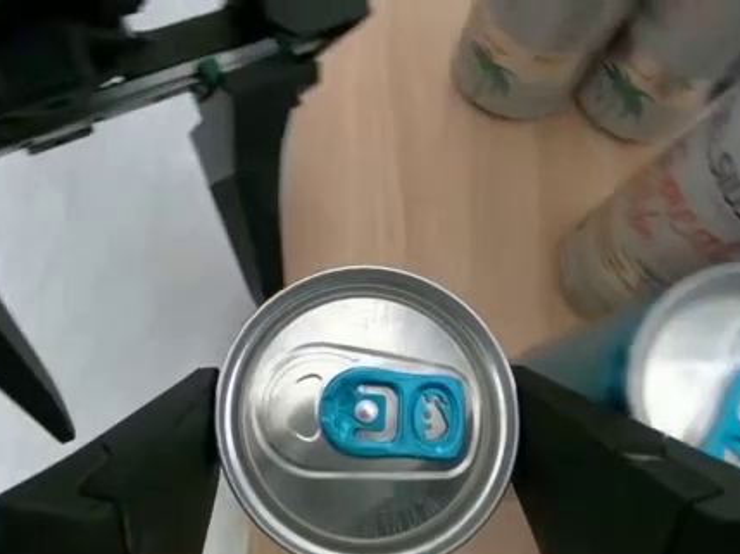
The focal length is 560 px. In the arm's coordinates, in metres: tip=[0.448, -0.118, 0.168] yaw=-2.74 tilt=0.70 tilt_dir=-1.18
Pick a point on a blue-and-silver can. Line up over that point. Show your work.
Blue-and-silver can: at (366, 420)
Going straight down, the gripper lands at: (362, 406)
Offset right in the image ≈ -0.001 m
Offset up in the image ≈ -0.005 m
Image right, in the arm's axes = (cos(yaw), sin(yaw)) = (cos(-2.74), sin(-2.74)) = (-0.920, -0.391)
Image up, in the arm's axes = (-sin(yaw), cos(yaw)) = (0.391, -0.920)
Move = offset right × image right + offset up × image up = -0.001 × (-0.920, -0.391) + (-0.005) × (0.391, -0.920) = (-0.001, 0.005) m
Goal = tip + move = (0.448, -0.118) + (-0.001, 0.005) = (0.447, -0.113) m
Length of the move = √((-0.001)² + 0.005²) = 0.005 m
Lined up before moving (within 0.02 m)? 0.005 < 0.02, so yes
